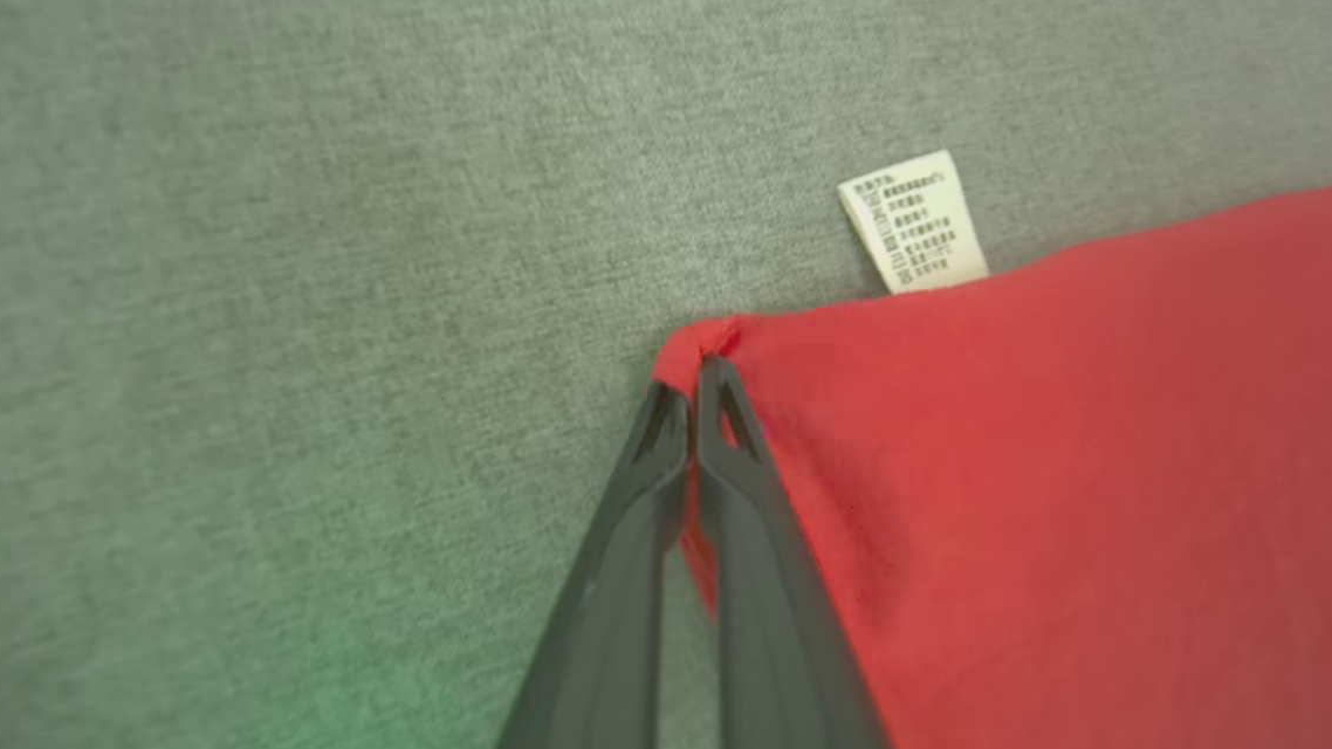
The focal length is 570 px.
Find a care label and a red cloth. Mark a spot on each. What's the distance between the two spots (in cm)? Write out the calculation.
Care label: at (905, 199), depth ~ 11.5 cm
Red cloth: at (1103, 439), depth ~ 12.5 cm
Difference across the image ~ 7.0 cm
Depth difference = 12.5 - 11.5 = 1.0 cm
Straight-line distance = sqrt(difference across the image**2 + depth difference**2) = sqrt(7.0**2 + 1.0**2) = 7.1 cm
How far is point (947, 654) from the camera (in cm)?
11.4
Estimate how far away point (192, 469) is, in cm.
7.9
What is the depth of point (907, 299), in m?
0.111
